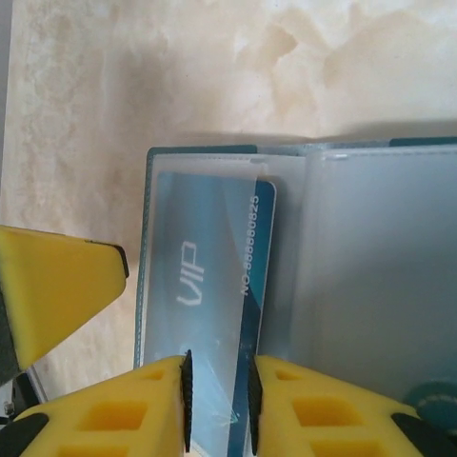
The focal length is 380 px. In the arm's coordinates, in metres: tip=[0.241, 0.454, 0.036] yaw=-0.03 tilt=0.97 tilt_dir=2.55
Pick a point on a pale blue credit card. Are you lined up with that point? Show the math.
Pale blue credit card: at (212, 221)
Going straight down, the gripper lands at: (284, 354)
Gap right in the image ~ -0.013 m
Gap up in the image ~ 0.039 m
Image right, in the arm's axes = (cos(yaw), sin(yaw)) = (cos(-0.03), sin(-0.03)) = (1.000, -0.030)
Image up, in the arm's axes = (-sin(yaw), cos(yaw)) = (0.030, 1.000)
Move = gap right * image right + gap up * image up = -0.013 * (1.000, -0.030) + 0.039 * (0.030, 1.000) = (-0.012, 0.039) m
New position = tip + move = (0.241, 0.454) + (-0.012, 0.039) = (0.229, 0.493) m
Length of the move = sqrt((-0.012)**2 + 0.039**2) = 0.041 m
Lined up (within 0.02 m)? 0.041 >= 0.02, so no
